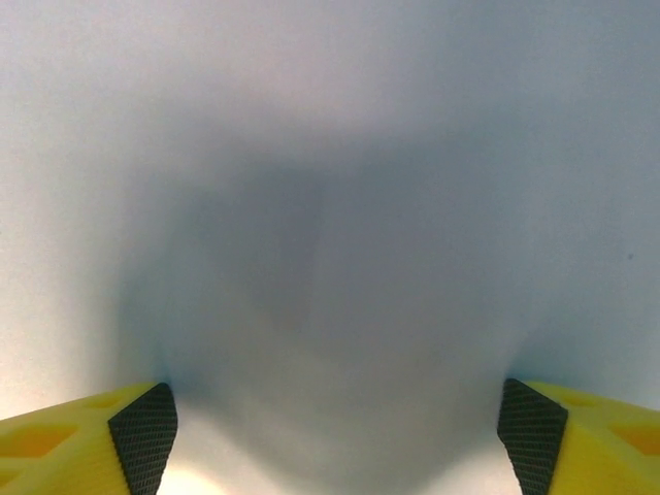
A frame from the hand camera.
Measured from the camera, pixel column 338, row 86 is 3.1 inches away.
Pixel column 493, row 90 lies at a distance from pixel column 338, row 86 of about 1.2 inches.
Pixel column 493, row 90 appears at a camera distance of 3.1 inches.
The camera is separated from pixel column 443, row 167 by 3.2 inches.
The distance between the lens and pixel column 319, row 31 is 3.1 inches.
